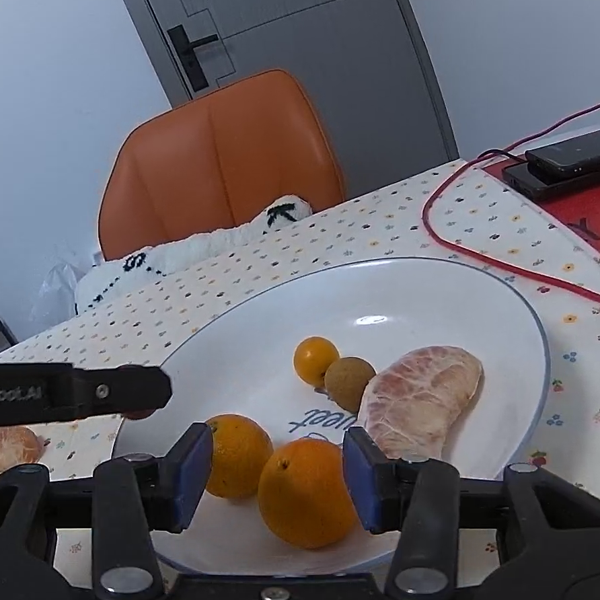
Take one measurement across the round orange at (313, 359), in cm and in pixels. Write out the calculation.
Real size: about 2.4 cm
Endpoints: (302, 379), (325, 339)
Size in the image = sqrt((325 - 302)^2 + (379 - 339)^2) = 46 px
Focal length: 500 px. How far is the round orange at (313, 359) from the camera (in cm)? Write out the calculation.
Depth = focal length * real size / size in the image = 500 * 2.4 / 46 = 26.1 cm
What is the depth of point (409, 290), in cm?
27.3
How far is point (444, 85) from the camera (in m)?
1.504
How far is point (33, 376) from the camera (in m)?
0.134
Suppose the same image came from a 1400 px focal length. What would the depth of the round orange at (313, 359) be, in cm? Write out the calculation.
Depth = focal length * real size / size in the image = 1400 * 2.4 / 46 = 73.0 cm
